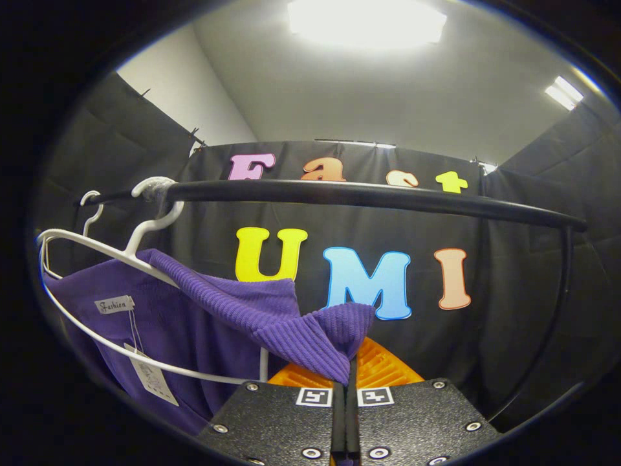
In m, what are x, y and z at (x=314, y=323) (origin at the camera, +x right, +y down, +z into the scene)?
(0.001, 0.054, 0.101)

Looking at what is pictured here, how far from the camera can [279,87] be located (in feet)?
6.099

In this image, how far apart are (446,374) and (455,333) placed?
255 millimetres

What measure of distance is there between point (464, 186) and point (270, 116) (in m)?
2.602

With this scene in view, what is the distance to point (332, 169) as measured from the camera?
1.073 m

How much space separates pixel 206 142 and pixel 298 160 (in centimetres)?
91.2

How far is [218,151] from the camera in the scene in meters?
1.218

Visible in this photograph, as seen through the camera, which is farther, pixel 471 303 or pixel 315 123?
pixel 315 123

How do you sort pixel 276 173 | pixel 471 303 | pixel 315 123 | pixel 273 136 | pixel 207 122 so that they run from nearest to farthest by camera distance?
pixel 471 303 → pixel 276 173 → pixel 207 122 → pixel 315 123 → pixel 273 136

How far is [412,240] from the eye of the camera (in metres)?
0.857

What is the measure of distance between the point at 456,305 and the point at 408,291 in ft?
0.884

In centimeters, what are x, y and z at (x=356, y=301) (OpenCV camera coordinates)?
(17.5, 30.8, 75.5)

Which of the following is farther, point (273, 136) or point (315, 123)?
point (273, 136)

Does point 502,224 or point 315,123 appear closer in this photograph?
point 502,224

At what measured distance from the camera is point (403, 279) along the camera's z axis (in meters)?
0.783

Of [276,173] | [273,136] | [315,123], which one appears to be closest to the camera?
[276,173]

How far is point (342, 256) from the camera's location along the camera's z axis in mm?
845

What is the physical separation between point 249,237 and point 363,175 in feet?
2.256

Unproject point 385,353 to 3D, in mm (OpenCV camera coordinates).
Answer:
(38, 76, 91)

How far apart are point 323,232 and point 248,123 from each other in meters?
2.697

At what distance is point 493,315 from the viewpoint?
1.968 ft

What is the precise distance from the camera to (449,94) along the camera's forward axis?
1392 mm

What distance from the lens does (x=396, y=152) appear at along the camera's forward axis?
110.1 centimetres
